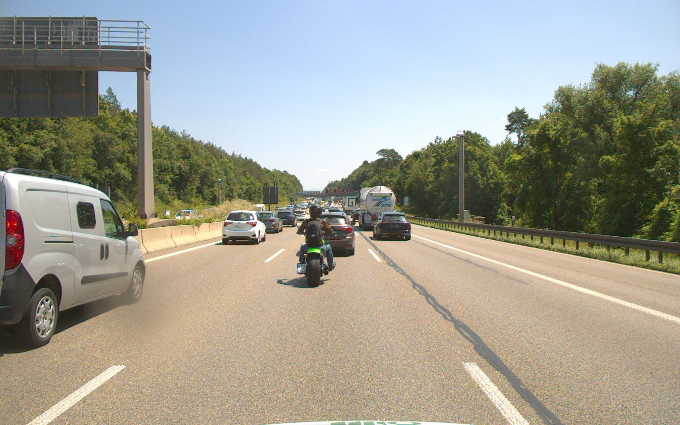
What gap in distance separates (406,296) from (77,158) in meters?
70.6

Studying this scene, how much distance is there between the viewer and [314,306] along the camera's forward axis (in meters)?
9.22

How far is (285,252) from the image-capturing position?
21187mm

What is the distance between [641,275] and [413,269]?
5.66 meters

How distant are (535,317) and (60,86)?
2246cm

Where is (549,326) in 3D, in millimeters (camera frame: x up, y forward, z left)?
(-1519, 7748, -2765)

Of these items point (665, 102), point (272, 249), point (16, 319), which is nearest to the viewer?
point (16, 319)

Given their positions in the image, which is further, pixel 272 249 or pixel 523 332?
pixel 272 249

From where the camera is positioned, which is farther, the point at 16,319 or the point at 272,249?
the point at 272,249

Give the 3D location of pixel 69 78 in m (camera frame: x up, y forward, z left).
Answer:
(5.21, 24.04, 11.62)

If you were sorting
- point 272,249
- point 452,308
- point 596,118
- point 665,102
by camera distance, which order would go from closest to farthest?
point 452,308
point 272,249
point 665,102
point 596,118

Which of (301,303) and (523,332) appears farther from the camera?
(301,303)

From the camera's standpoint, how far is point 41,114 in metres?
24.0

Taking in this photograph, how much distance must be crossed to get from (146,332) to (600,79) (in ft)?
145

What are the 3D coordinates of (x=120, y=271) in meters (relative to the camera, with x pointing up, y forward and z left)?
(-0.89, 8.60, 3.39)

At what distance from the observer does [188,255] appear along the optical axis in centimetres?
1959

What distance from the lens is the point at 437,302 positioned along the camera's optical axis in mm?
9601

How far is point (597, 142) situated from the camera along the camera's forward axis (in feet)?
136

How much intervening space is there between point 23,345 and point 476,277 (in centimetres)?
990

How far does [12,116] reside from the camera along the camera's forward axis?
2399 cm

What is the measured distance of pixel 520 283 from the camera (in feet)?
40.6

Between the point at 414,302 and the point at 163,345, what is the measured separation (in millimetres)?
4635

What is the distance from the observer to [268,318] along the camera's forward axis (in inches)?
320
